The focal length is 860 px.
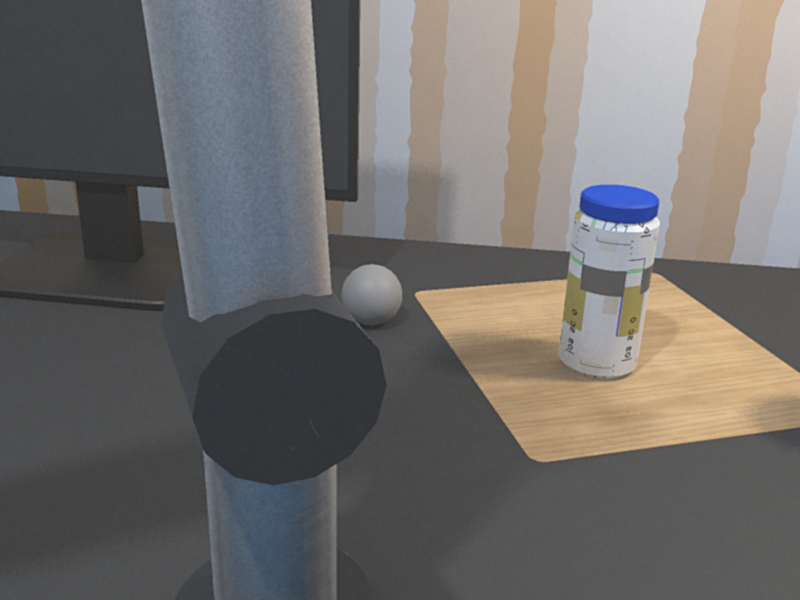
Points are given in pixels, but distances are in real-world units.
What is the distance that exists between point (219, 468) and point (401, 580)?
0.565ft

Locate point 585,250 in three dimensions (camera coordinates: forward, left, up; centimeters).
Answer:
(68.5, -14.8, 4.0)

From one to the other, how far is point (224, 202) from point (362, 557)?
0.277m

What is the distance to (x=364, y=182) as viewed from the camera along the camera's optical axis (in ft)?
3.999

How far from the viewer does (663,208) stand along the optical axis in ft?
3.864

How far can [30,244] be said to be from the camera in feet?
3.108

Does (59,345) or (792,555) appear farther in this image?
(59,345)

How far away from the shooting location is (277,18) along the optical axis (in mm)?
295

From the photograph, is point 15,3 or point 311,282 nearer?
point 311,282

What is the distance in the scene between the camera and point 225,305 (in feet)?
1.095

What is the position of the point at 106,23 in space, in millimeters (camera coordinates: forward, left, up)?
(798, 273, 257)

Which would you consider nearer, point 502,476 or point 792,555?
point 792,555

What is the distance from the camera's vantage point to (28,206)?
1.304m

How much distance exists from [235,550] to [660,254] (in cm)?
94.6

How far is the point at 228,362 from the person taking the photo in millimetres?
323

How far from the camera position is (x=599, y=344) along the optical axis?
705 mm

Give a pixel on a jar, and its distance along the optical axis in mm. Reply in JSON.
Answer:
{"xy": [608, 280], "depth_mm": 682}

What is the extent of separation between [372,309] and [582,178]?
0.516 meters
